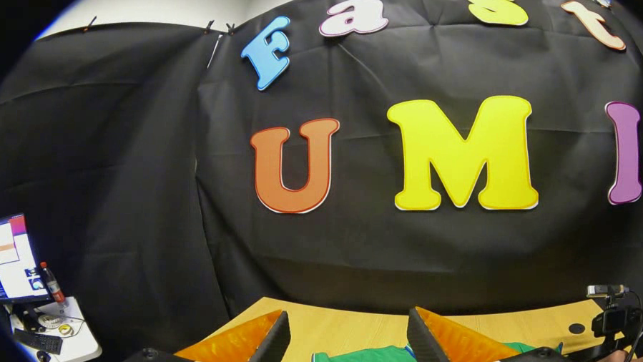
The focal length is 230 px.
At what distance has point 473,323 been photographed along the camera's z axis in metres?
0.380

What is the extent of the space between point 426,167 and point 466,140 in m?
0.120

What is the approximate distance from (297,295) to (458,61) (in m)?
0.876

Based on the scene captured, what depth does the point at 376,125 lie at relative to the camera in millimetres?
530

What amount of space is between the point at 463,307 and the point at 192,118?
3.848 ft

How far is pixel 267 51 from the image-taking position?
0.676 metres

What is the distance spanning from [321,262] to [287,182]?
26.8 centimetres

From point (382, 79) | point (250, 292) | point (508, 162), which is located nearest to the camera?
point (508, 162)

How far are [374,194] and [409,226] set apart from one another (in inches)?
4.81

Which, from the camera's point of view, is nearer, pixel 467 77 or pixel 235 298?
pixel 467 77

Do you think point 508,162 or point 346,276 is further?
point 346,276

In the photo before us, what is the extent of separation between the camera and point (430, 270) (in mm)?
466

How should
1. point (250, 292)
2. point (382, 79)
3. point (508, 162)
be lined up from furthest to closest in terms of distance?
point (250, 292) > point (382, 79) > point (508, 162)

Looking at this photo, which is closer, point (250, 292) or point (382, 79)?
point (382, 79)

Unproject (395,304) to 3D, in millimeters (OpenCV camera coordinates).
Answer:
(191, 380, 506)

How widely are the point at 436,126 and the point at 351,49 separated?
358 millimetres

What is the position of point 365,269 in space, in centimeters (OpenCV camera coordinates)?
(10.9, 26.0, 53.8)

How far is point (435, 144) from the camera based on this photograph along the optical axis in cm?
45.9

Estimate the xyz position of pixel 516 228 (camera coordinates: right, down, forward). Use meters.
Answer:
(0.448, 0.111, 0.372)

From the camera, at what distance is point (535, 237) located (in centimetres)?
34.6

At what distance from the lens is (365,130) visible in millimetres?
543

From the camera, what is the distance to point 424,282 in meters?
0.473

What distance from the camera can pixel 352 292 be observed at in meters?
0.553
